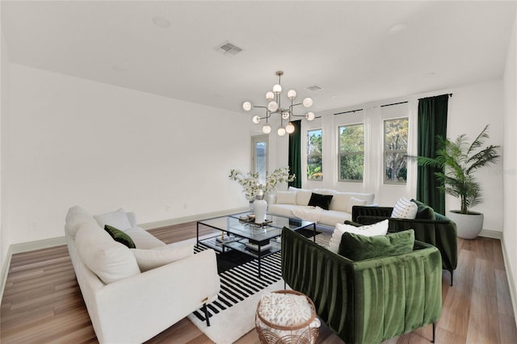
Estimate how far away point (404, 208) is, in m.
2.922
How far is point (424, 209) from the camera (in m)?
2.820
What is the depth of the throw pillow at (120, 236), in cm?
212.9
